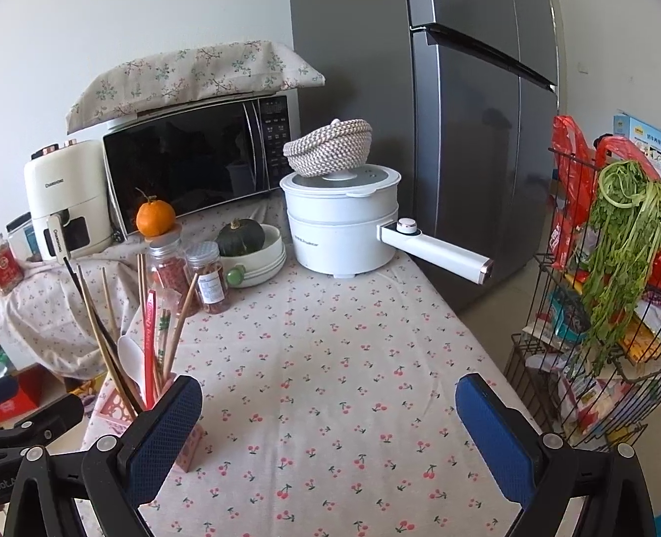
closer one (the spot at <136, 259>, the spot at <584, 343>) ... the spot at <584, 343>
estimated depth of the spot at <370, 516> ... 214 mm
foreground pick, the spot at <484, 277> vs the spot at <485, 475> ... the spot at <485, 475>
line length the spot at <584, 343> to the spot at <485, 475> ... 241 mm
sensor-to-spot at <343, 466> distance ... 268 mm
distance from camera to the spot at <144, 428> ... 69 mm
